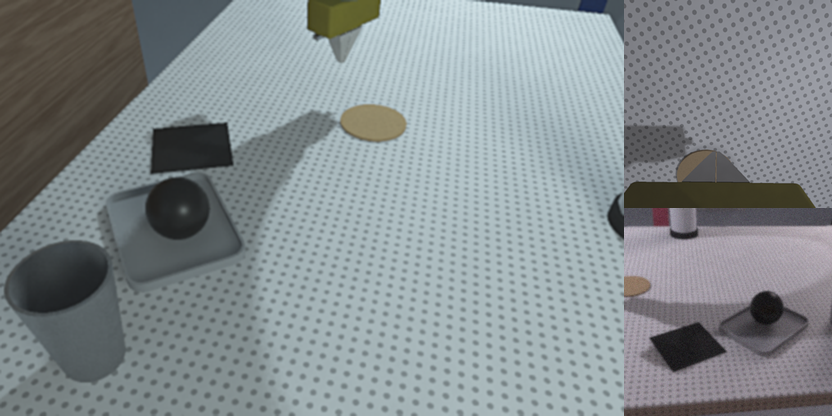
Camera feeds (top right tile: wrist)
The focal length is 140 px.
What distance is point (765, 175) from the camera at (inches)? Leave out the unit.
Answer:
9.0
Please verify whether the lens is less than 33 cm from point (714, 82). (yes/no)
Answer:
yes
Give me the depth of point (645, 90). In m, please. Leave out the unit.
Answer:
0.178
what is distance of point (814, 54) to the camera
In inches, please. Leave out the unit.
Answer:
7.4
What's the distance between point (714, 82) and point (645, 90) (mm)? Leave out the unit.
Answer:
97
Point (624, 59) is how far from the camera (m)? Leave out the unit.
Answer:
0.166
